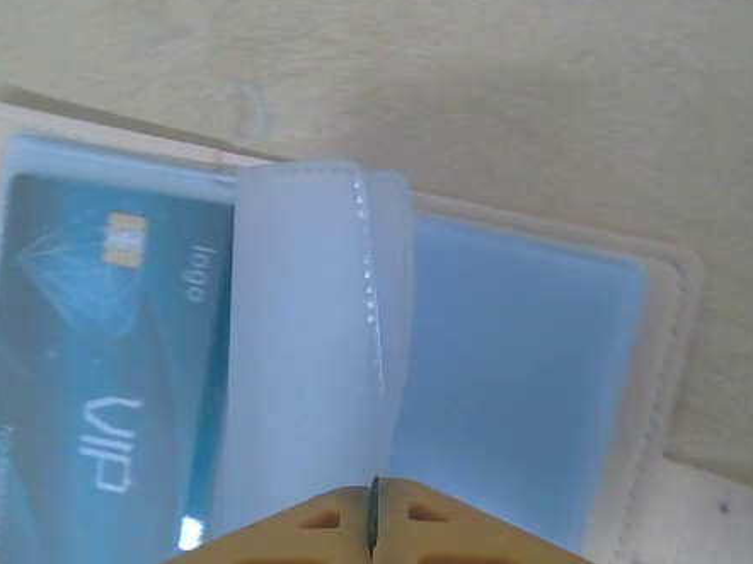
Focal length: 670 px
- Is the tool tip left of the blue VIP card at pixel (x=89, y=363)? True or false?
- False
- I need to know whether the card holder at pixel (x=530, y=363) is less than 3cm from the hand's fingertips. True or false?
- False
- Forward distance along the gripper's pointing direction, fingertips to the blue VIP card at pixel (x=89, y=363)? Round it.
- The remaining forward travel before the fingers are even with the blue VIP card at pixel (x=89, y=363) is 5cm.
